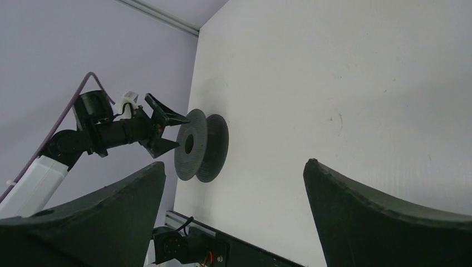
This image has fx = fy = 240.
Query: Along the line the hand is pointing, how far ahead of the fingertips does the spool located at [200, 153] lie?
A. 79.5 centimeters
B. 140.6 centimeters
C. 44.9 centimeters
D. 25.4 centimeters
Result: D
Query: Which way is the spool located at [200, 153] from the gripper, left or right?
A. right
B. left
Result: B
